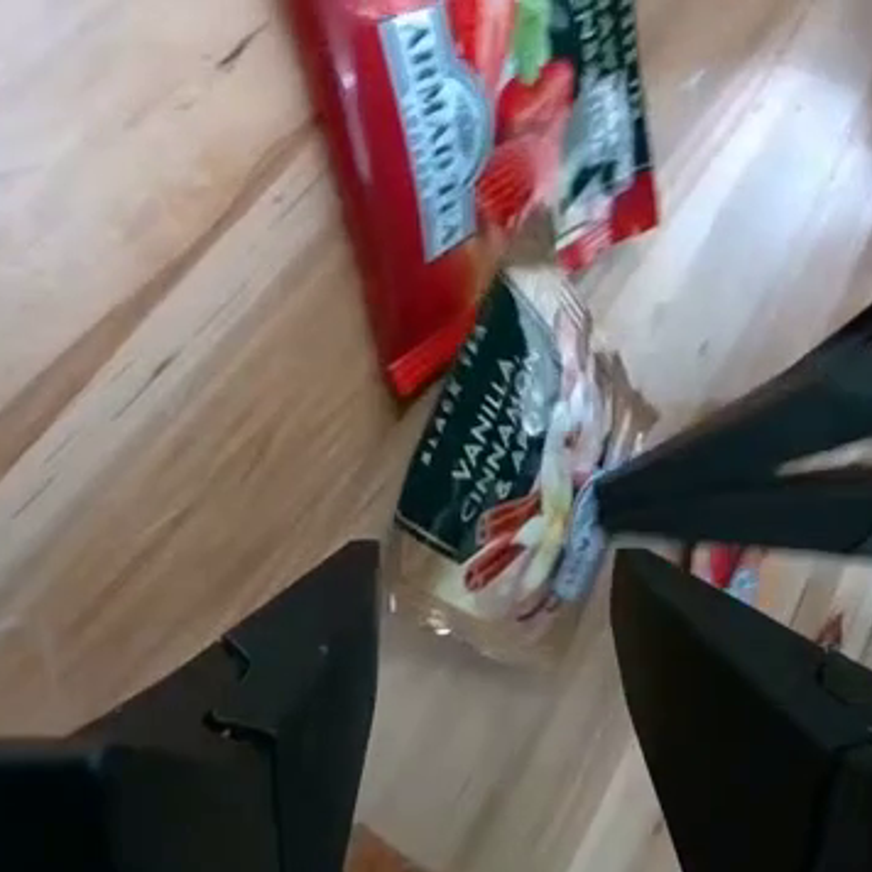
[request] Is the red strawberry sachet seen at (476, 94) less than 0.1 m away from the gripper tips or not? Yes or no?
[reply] yes
